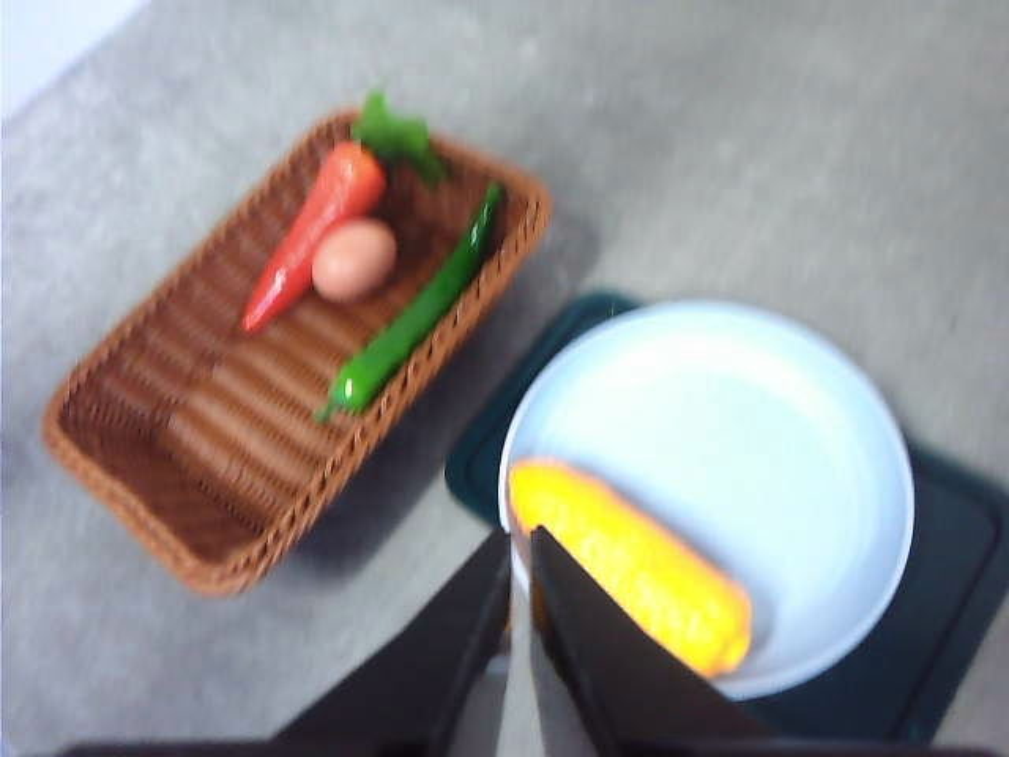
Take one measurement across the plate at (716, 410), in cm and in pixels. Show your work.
Real size ≈ 20.1 cm
Edge pixels: (559, 353), (887, 602)
Size in the image = sqrt((887 - 559)^2 + (602 - 353)^2) = 412 px
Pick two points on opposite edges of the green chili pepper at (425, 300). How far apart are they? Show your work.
Real size ≈ 15.0 cm
Edge pixels: (338, 409), (491, 220)
Size in the image = sqrt((491 - 338)^2 + (409 - 220)^2) = 243 px
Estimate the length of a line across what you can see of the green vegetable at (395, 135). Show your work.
Real size ≈ 7.2 cm
Edge pixels: (361, 112), (445, 168)
Size in the image = sqrt((445 - 361)^2 + (168 - 112)^2) = 101 px
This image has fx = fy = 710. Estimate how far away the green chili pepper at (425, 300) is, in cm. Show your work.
Depth = focal length * real size / size in the image = 710 * 15.0 / 243 = 43.8 cm
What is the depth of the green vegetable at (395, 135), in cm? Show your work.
Depth = focal length * real size / size in the image = 710 * 7.2 / 101 = 50.6 cm
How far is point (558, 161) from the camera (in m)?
0.53
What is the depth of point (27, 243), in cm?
60.2
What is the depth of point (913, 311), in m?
0.42
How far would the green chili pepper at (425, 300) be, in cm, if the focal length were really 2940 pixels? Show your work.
Depth = focal length * real size / size in the image = 2940 * 15.0 / 243 = 181.5 cm
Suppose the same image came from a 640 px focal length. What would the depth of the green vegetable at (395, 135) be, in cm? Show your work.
Depth = focal length * real size / size in the image = 640 * 7.2 / 101 = 45.6 cm
